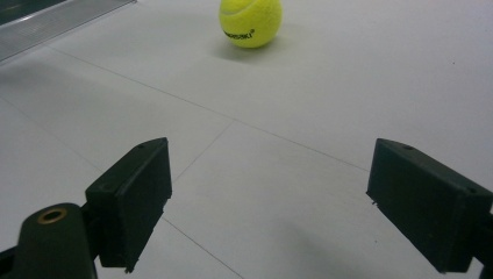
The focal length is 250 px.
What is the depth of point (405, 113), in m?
0.189
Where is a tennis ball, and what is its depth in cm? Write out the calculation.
Location: (250, 18)
Opposite edges: (221, 23), (279, 23)
Size in pixels = 279 − 221 = 58 px
Physical size ≈ 5.9 cm
Distance = focal length × physical size ÷ size in pixels = 250 × 5.9 ÷ 58 = 25.4 cm
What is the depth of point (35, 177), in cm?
19.1
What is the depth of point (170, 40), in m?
0.327
